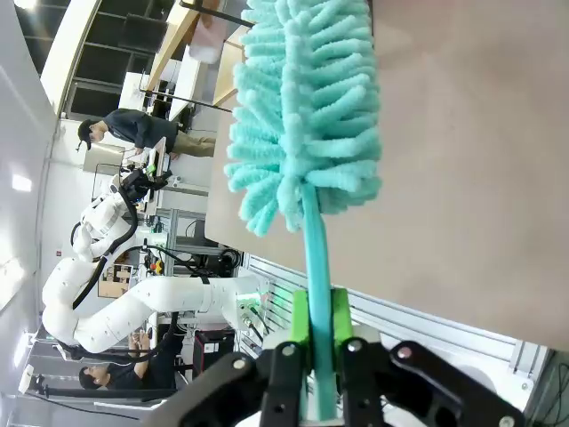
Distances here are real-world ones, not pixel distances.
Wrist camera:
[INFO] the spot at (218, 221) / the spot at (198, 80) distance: 1.056 m.
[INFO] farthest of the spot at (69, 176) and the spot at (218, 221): The spot at (69, 176).
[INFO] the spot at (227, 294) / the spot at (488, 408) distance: 0.984 m.
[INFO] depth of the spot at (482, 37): 0.345 m.
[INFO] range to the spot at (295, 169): 0.146 m.
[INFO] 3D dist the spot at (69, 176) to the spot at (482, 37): 5.720 m.
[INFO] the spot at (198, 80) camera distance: 1.710 m.
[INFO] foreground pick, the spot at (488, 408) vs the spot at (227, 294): The spot at (488, 408).
